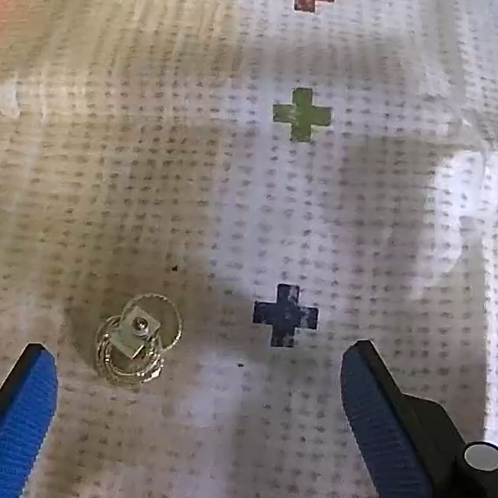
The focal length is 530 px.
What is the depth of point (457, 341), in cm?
12.0
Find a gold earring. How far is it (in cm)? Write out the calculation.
Position in the image: (135, 343)
Endpoints: (112, 382), (162, 294)
Size in the image = sqrt((162 - 112)^2 + (382 - 294)^2) = 101 px
True size: about 2.6 cm
Depth = focal length * true size / size in the image = 530 * 2.6 / 101 = 13.6 cm
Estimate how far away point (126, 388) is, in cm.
12.5
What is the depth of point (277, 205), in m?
0.138
